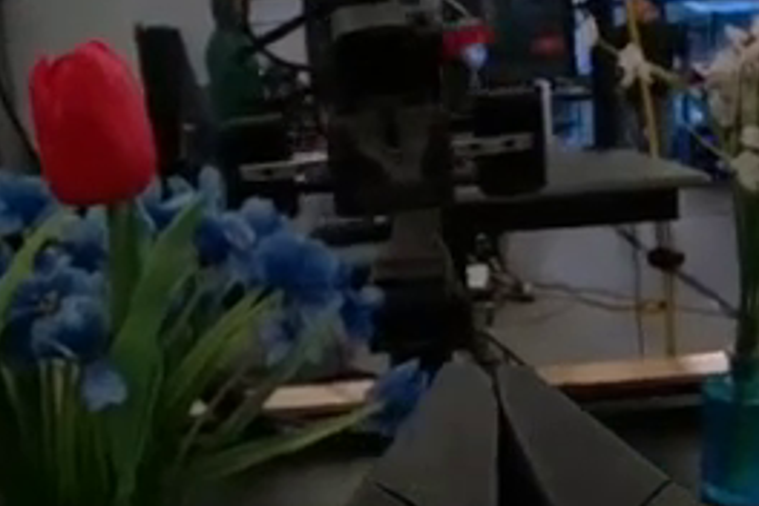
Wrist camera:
Q1. If I flick the blue vase sideways toward whichever left-or-right border of the image is closest, does it go right or left?
A1. Right.

Q2. Scanning sideways across the image, starting from which edge, left or right, would the blue vase turn up later?
A2. Left.

